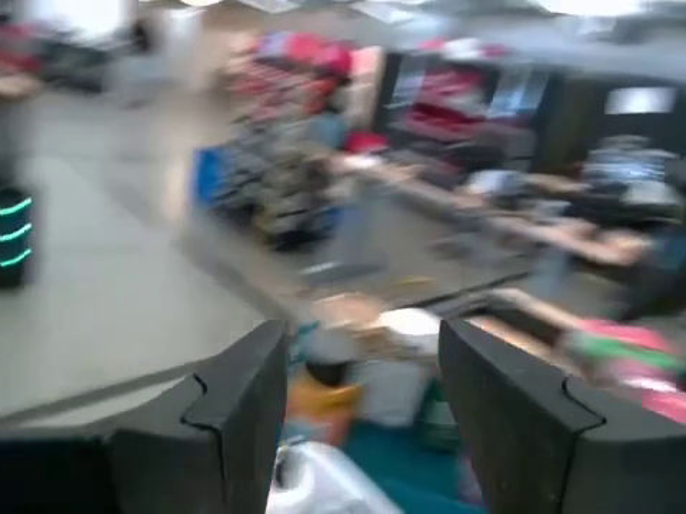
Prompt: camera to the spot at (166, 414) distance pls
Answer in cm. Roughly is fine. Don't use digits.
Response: Six centimetres.

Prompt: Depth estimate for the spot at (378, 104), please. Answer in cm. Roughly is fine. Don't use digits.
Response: Three hundred eighty-seven centimetres.

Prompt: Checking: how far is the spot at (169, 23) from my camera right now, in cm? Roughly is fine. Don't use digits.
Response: Four hundred forty-eight centimetres.

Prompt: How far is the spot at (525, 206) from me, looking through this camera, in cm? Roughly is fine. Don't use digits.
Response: Two hundred fourteen centimetres.

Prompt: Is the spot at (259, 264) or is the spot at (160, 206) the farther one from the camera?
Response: The spot at (160, 206).

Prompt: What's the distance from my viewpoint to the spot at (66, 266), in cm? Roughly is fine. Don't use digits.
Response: Two hundred twenty-nine centimetres.

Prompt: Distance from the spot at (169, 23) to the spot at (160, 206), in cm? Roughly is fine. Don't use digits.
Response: Two hundred eighteen centimetres.

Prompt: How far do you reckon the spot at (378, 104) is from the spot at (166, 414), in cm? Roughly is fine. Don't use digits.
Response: Four hundred three centimetres.

